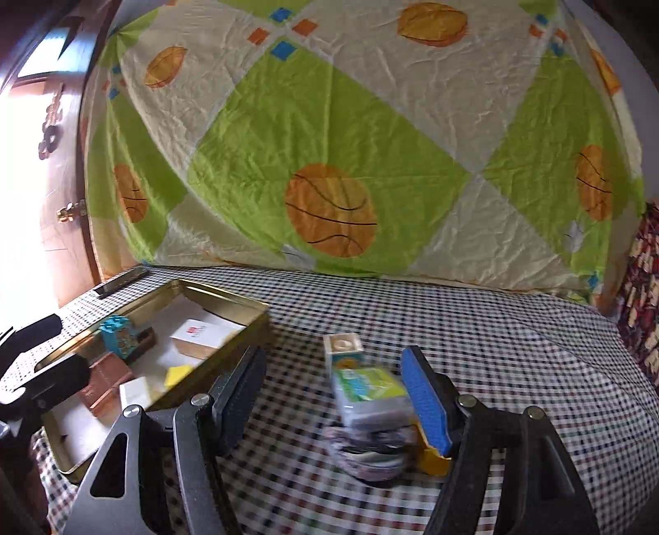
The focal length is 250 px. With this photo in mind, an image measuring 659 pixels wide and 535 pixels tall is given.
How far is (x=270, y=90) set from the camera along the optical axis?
0.33m

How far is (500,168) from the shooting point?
319mm

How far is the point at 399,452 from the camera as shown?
5.26 inches

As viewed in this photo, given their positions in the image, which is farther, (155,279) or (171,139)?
(155,279)

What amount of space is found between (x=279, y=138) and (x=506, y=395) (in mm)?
479

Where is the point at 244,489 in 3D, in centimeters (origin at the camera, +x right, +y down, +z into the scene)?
(-6.4, 15.0, 13.0)

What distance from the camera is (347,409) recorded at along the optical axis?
157 mm

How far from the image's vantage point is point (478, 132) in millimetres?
305

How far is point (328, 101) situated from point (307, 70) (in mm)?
75

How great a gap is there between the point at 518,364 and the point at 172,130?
0.71 metres

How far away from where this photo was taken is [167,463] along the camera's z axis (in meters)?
0.14

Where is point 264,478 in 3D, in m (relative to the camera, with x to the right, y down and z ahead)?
(-0.050, 0.145, 0.141)

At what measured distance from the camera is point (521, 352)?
0.26 metres

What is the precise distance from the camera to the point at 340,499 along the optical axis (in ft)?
0.42

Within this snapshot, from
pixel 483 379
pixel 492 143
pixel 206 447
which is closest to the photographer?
pixel 206 447

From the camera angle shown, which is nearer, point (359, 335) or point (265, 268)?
point (359, 335)

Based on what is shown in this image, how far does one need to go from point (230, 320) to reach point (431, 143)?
401 millimetres

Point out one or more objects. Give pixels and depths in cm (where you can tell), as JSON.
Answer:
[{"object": "dark wooden door", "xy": [62, 198]}, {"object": "worktop", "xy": [515, 350], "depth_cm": 26.4}, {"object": "checked black-and-white tablecloth", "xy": [474, 329], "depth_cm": 31.6}, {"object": "pack", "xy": [369, 393], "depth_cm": 16.9}]
